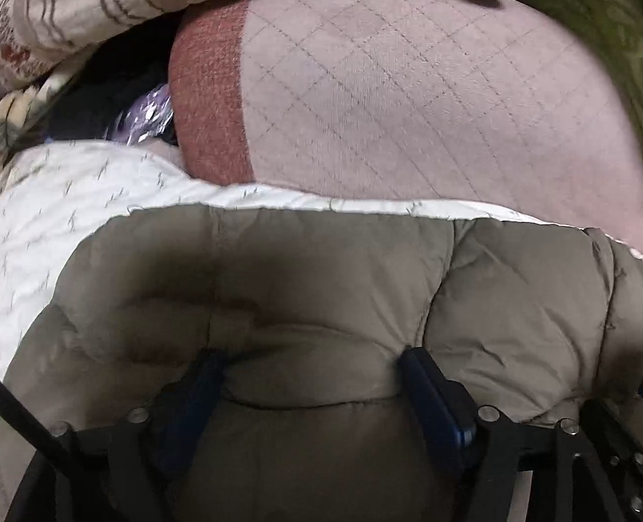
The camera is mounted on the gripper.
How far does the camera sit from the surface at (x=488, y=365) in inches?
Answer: 3.7 inches
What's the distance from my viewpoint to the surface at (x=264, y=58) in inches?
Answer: 8.0 inches
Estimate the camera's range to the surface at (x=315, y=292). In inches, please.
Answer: 4.4 inches
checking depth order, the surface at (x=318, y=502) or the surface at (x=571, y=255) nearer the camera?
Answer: the surface at (x=318, y=502)
